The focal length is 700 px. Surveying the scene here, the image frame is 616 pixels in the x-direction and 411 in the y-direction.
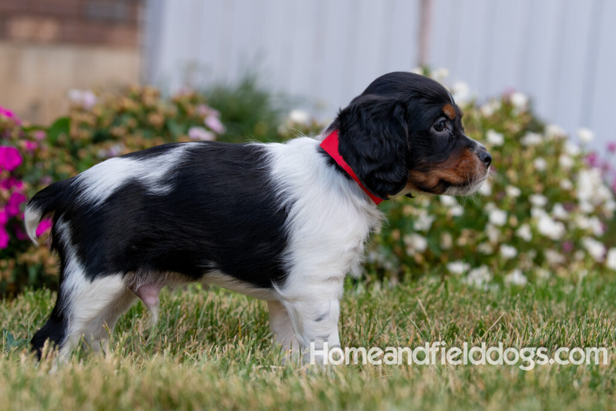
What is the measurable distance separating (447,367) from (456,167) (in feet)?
2.82

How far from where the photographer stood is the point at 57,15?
827 cm

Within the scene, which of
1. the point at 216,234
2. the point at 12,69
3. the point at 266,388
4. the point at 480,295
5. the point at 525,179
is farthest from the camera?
the point at 12,69

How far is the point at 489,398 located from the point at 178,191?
4.78 feet

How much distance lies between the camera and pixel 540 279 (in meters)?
4.76

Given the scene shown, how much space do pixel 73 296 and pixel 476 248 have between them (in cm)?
327

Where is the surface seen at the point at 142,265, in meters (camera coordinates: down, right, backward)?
(0.24, -0.68, -2.89)

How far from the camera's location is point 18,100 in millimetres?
8203

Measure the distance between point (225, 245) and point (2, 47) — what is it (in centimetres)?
635

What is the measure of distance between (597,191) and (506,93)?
1143mm

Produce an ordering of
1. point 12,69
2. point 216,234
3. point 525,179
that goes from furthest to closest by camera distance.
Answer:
point 12,69 > point 525,179 > point 216,234

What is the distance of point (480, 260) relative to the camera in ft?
17.6

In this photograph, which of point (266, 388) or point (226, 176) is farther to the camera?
point (226, 176)

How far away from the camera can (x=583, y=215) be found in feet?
18.9

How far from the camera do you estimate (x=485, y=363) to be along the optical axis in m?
2.83

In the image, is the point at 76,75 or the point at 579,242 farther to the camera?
the point at 76,75

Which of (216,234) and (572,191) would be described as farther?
(572,191)

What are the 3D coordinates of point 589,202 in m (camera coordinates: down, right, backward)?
(-0.02, 2.33, -5.83)

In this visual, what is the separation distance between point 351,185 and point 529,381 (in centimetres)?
104

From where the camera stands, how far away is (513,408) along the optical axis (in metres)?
2.15

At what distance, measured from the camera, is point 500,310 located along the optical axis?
3773 mm

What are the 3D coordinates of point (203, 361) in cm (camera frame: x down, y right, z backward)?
(62, -41, -278)

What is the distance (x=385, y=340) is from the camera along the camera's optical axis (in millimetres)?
3252
